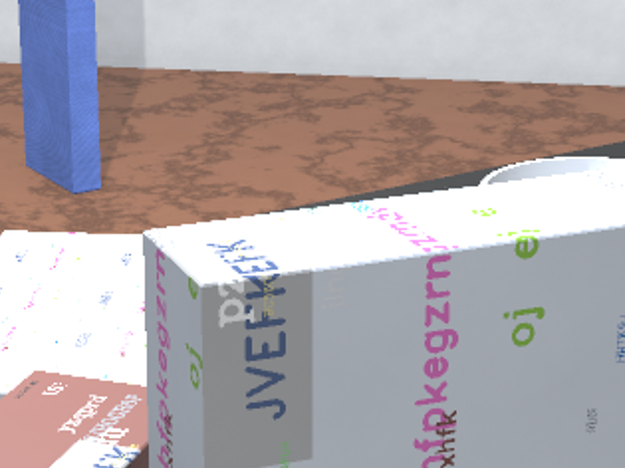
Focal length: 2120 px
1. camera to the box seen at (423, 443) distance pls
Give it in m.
0.737
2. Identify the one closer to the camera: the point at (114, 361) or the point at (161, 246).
point at (161, 246)
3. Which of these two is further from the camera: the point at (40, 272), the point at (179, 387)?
point at (40, 272)
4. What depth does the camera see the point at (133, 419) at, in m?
0.827
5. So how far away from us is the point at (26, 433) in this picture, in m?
0.814
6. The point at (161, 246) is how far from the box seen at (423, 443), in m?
0.113
